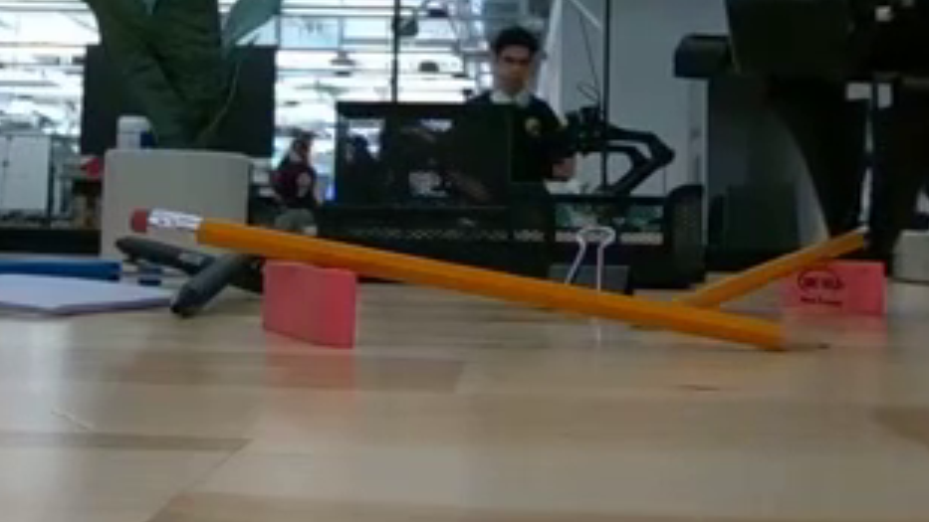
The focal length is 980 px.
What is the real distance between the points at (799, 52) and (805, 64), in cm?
0.5
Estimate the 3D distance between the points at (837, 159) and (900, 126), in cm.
4.6
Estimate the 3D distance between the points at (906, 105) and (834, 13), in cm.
7.5
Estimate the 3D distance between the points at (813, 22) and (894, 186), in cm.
9.8
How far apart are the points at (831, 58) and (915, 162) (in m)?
0.092
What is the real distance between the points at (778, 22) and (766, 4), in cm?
0.8
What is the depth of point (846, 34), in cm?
35.2
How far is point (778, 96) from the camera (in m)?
0.439
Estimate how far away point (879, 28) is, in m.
0.350
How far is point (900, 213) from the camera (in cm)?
42.5
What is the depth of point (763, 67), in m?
0.381
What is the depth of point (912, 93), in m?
0.400
